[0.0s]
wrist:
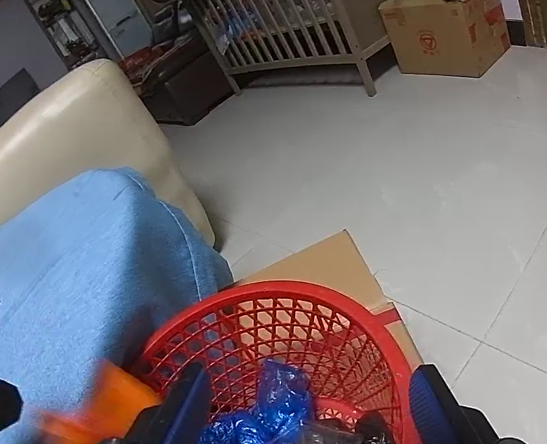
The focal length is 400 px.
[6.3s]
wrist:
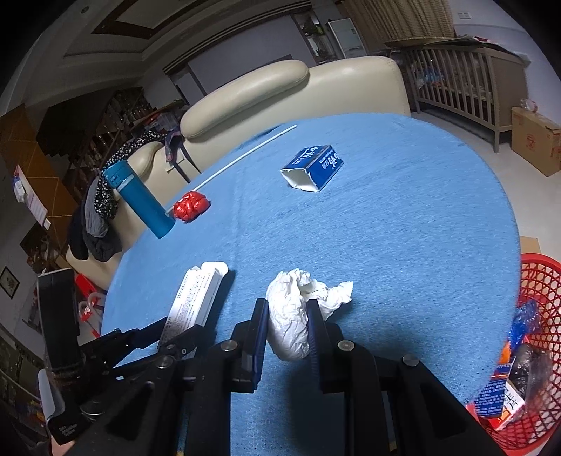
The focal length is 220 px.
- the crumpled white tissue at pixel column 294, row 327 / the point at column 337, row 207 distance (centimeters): 19
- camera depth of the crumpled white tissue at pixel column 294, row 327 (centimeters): 11
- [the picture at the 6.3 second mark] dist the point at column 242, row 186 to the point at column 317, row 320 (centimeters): 41
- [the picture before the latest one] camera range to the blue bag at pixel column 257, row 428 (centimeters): 29
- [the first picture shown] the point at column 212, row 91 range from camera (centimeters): 268
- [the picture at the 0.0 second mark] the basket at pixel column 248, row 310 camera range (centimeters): 31
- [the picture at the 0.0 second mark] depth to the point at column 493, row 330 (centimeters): 72
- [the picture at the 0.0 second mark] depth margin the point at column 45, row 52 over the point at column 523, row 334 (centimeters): 321
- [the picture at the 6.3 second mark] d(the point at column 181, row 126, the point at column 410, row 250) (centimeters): 86
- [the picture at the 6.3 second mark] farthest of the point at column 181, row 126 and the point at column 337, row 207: point at column 181, row 126
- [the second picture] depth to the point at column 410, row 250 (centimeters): 18
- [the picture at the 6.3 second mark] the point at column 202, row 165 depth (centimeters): 79
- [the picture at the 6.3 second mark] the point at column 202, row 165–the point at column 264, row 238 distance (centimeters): 67
